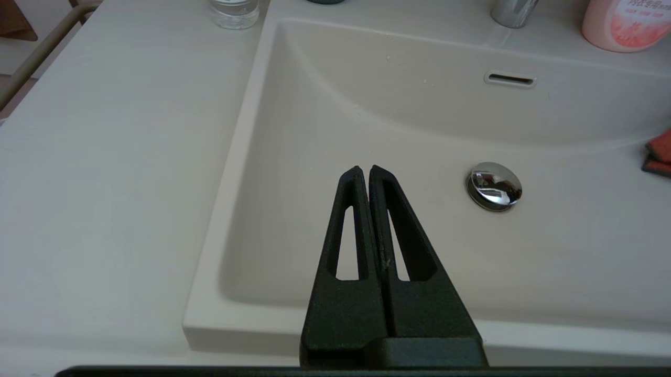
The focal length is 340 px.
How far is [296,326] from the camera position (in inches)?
8.15

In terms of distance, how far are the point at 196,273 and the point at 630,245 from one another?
1.604 feet

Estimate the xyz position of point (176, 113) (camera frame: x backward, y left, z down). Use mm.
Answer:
(-379, 180, -91)

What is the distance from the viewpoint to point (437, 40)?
40.5 cm

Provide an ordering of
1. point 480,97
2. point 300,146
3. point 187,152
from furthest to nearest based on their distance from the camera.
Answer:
point 480,97
point 300,146
point 187,152

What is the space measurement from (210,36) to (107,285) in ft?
1.10

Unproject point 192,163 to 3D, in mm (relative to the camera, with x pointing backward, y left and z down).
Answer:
(-350, 150, -33)

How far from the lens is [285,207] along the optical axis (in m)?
0.35

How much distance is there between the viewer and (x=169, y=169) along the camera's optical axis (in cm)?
34.2

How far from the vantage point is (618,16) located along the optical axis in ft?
1.31

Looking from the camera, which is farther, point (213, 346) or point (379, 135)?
point (379, 135)

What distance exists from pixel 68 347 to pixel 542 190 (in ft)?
1.75

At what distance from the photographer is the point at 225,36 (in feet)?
1.49

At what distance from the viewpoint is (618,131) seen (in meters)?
0.47

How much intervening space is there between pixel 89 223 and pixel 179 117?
0.468ft

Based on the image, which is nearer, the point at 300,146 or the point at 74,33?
the point at 300,146

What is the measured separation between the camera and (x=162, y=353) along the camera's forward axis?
0.858 ft

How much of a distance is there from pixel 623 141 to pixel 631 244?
0.527 ft

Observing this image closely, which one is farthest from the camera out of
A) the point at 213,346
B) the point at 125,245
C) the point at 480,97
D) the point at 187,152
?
the point at 480,97

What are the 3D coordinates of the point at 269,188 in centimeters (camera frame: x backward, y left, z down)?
(-32.7, 6.4, -0.6)

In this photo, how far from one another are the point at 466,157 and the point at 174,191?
374mm

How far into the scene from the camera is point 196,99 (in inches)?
15.44

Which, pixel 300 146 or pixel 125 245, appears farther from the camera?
pixel 300 146
